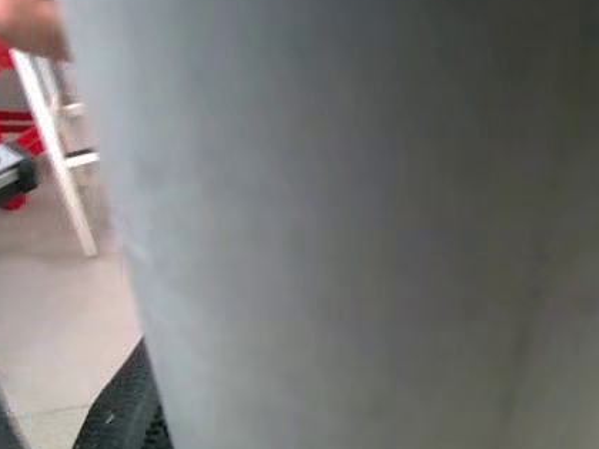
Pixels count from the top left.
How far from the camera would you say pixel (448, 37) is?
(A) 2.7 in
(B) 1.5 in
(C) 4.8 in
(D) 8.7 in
(B)
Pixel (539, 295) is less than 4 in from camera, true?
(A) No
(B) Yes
(B)
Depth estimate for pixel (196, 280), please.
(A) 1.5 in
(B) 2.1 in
(B)
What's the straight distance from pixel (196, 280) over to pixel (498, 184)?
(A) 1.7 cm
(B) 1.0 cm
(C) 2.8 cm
(C)
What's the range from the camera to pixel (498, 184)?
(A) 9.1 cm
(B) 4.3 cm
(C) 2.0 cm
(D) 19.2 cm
(B)
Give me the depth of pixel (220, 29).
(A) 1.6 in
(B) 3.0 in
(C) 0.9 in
(A)
